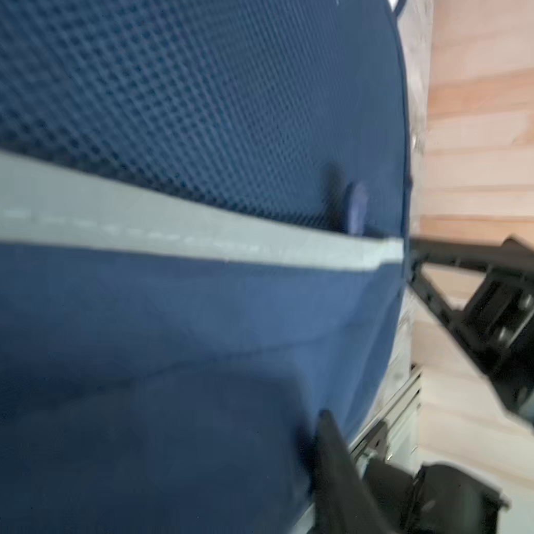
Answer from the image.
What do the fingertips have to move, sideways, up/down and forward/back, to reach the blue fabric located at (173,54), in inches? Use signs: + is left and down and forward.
+0.7, -3.4, +0.1
